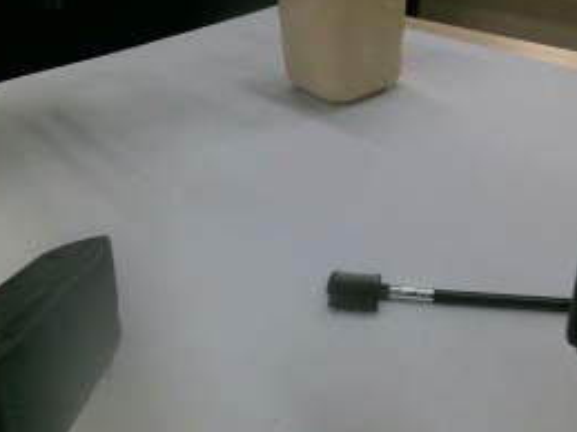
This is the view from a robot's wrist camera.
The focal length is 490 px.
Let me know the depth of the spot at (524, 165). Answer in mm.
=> ~302 mm
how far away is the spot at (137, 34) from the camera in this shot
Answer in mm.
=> ~865 mm
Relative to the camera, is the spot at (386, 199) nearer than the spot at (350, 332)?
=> No
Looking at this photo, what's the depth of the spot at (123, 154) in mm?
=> ~368 mm
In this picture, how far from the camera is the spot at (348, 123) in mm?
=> ~373 mm
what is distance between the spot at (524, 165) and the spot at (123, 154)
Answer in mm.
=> ~282 mm
